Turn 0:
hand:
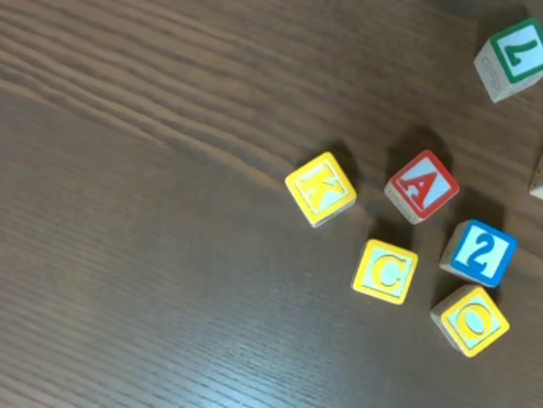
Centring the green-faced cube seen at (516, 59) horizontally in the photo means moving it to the left.
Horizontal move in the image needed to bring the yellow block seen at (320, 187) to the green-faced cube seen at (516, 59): right.
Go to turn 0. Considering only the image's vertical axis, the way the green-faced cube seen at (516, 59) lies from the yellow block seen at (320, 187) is up.
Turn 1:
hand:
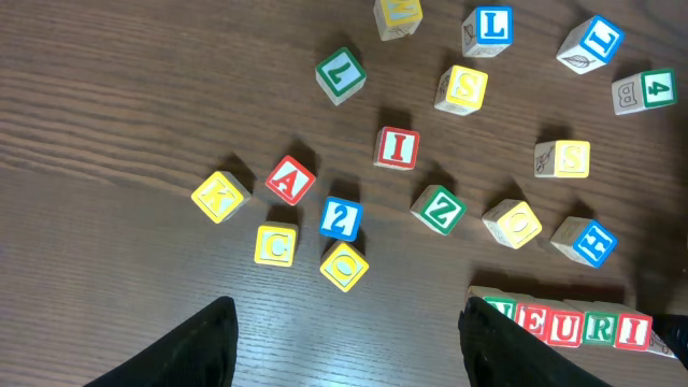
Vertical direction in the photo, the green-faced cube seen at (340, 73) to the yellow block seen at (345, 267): down.
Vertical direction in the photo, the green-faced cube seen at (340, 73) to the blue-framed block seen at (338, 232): down.
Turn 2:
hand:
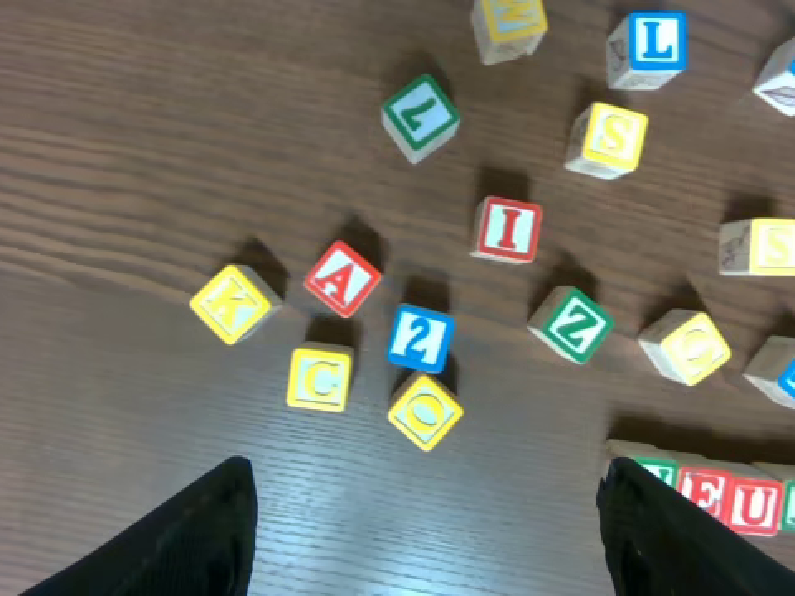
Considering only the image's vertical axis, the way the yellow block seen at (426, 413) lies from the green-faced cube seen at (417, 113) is down.
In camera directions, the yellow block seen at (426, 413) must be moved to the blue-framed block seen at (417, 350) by 4 mm left, 33 mm up and 2 mm back.
